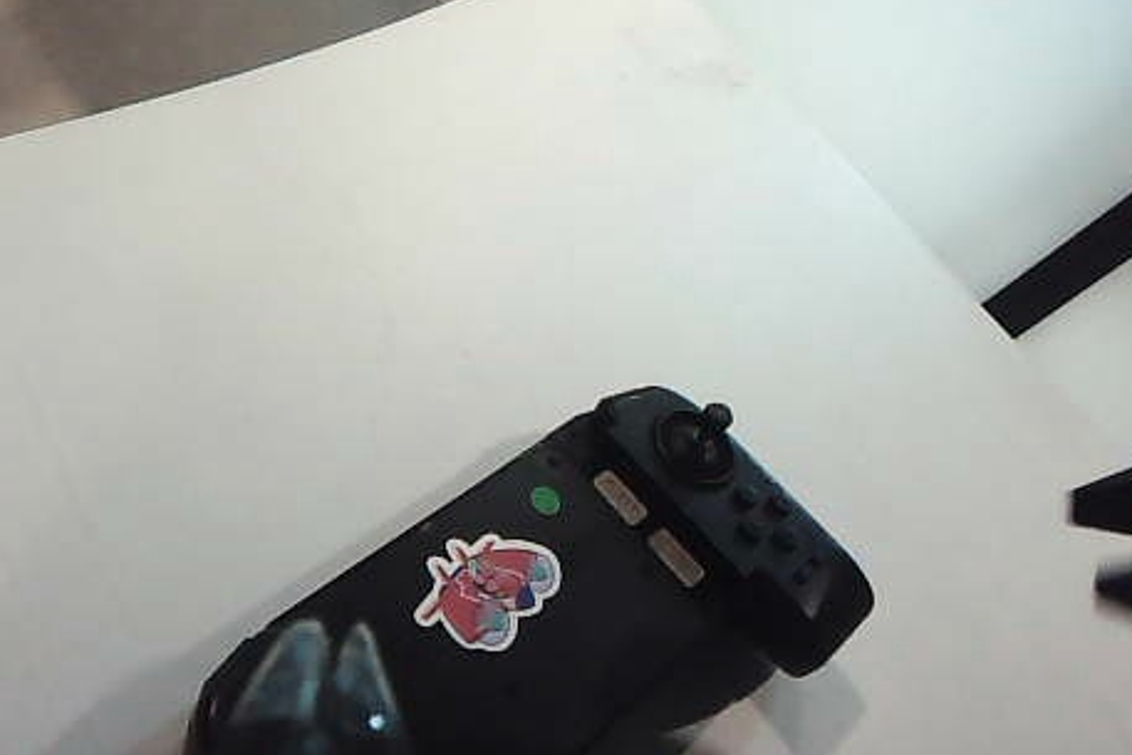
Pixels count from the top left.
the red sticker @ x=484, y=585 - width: 3.4cm.
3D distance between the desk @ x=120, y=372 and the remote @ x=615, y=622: 17.7cm.
